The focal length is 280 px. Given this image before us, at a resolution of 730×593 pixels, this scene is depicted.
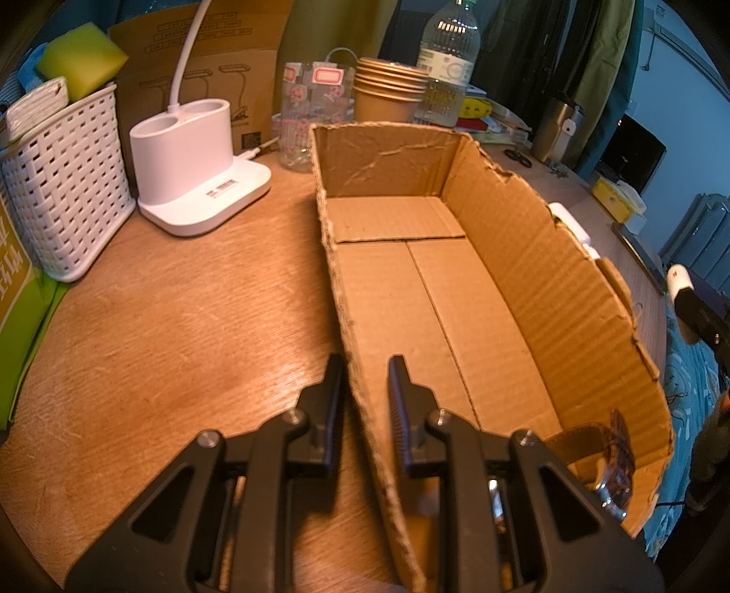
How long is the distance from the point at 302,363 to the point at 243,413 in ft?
0.123

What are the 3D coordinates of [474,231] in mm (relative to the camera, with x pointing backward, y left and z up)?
(-197, -85, 48)

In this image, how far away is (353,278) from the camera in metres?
0.167

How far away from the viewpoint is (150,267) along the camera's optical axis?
0.474 ft

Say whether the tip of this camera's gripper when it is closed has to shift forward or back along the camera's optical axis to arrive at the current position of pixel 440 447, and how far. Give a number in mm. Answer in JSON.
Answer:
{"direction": "back", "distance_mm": 62}

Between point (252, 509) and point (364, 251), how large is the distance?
15.9cm

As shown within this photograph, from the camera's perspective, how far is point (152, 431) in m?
0.090

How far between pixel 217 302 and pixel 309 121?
0.548 feet

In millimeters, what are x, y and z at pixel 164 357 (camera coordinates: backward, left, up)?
(-114, 100, -31)

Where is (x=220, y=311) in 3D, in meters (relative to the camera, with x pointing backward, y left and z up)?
(-0.137, 0.076, -0.009)

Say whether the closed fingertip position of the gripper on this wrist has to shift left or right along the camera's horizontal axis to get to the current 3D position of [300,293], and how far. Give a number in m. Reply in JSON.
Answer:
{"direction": "left", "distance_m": 0.034}

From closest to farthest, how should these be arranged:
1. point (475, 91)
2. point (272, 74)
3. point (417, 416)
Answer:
point (417, 416), point (272, 74), point (475, 91)

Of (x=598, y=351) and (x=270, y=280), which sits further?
(x=270, y=280)

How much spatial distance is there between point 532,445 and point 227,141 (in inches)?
10.69

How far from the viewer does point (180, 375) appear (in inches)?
4.37

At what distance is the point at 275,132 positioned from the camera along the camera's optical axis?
24.9 cm

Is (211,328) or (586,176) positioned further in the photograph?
(586,176)

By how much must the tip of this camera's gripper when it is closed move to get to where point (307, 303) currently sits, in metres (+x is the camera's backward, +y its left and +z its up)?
(-0.021, 0.030, 0.030)

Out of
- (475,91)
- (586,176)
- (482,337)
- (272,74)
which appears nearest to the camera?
(482,337)

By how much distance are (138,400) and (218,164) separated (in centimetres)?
18.8

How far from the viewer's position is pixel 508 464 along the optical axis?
61 mm

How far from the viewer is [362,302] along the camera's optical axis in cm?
15.7

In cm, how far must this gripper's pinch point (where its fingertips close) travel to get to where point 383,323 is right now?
3.0

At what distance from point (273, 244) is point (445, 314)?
116 millimetres

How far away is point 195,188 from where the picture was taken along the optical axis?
18.3 centimetres

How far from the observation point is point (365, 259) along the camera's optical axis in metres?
0.178

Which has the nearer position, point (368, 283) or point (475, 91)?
point (368, 283)
